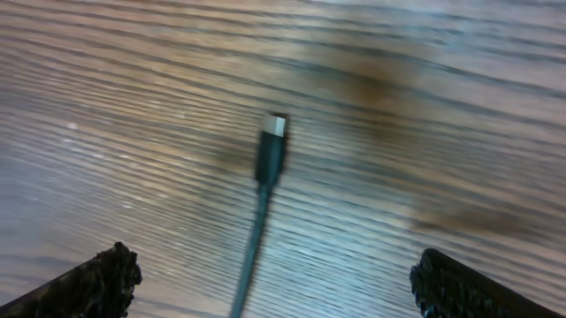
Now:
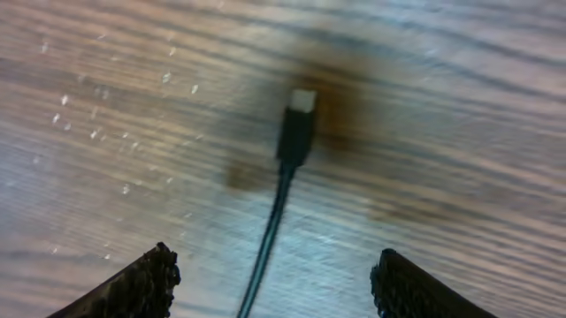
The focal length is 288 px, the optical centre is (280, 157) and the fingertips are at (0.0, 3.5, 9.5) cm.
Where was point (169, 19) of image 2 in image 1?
[156, 53]
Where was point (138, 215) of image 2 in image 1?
[141, 227]
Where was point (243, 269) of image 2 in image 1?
[235, 278]
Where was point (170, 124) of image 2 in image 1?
[163, 146]
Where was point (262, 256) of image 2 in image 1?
[249, 266]
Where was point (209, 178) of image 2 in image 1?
[198, 195]
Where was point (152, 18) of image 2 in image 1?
[142, 52]
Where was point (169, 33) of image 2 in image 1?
[157, 64]
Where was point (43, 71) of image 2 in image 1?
[54, 100]
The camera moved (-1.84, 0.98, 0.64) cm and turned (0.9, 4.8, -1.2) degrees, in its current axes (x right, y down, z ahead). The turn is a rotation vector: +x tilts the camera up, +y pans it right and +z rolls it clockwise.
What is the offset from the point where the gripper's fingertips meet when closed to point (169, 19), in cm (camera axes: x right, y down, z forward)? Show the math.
Match in image 1: (156, 53)
Lens distortion: small
Without the rotation = (156, 53) rotated by (-0.9, -4.8, 1.2) degrees = (129, 51)
Parallax in x = 129 - 169 = -40 px
Pixels from centre = 129 - 280 = -151 px
Depth = (focal length * move right - pixels from centre * move ahead) / parallax = (288 * (-1.84) - (-151) * 0.64) / (-40) = (-529.92 - (-96.64)) / (-40) = -433.28 / (-40) = 10.8 cm
Right of the camera = (x - centre x) * depth / focal length = (169 - 280) * 10.8 / 288 = -4.2 cm
Down from the camera = (y - centre y) * depth / focal length = (19 - 157) * 10.8 / 288 = -5.2 cm
Offset = (right, down, depth) - fingertips = (-4.2, -5.2, 10.8) - (0.0, 3.5, 9.5) = (-4.2, -8.7, 1.3) cm
Between the fingers? no
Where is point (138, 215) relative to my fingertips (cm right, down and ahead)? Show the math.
Match in image 1: (141, 227)
Lens distortion: small
Without the rotation = (141, 227) rotated by (-0.9, -4.8, 1.2) degrees = (108, 232)
Parallax in x = 108 - 138 = -30 px
Pixels from centre = 108 - 280 = -172 px
Depth = (focal length * move right - pixels from centre * move ahead) / parallax = (288 * (-1.84) - (-172) * 0.64) / (-30) = (-529.92 - (-110.08)) / (-30) = -419.84 / (-30) = 14.0 cm
Right of the camera = (x - centre x) * depth / focal length = (138 - 280) * 14.0 / 288 = -6.9 cm
Down from the camera = (y - centre y) * depth / focal length = (215 - 157) * 14.0 / 288 = 2.8 cm
Offset = (right, down, depth) - fingertips = (-6.9, 2.8, 14.0) - (0.0, 3.5, 9.5) = (-6.9, -0.7, 4.5) cm
Between the fingers? no
